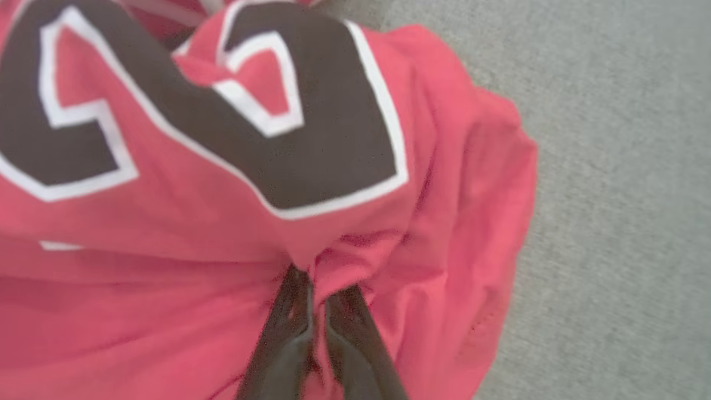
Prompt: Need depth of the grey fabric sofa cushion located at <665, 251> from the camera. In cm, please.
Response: 12.9

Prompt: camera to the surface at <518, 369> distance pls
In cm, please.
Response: 10.9

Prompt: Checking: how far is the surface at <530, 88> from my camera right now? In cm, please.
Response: 12.9

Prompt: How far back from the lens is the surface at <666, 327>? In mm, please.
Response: 124

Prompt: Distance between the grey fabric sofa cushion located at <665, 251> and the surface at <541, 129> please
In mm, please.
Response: 60

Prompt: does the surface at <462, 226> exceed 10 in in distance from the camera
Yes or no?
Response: No

